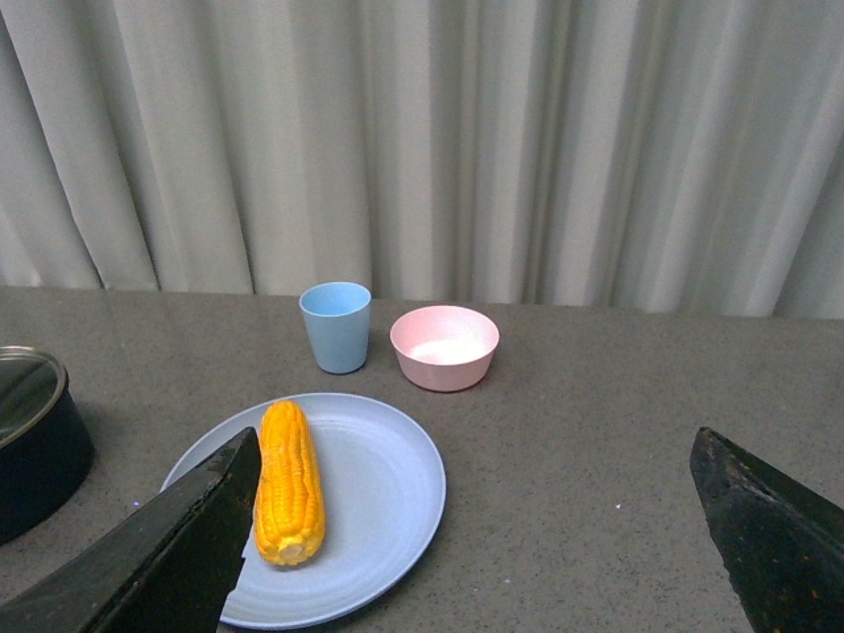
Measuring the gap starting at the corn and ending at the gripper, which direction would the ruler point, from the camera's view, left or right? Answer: right
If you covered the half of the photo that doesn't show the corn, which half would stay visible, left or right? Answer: left
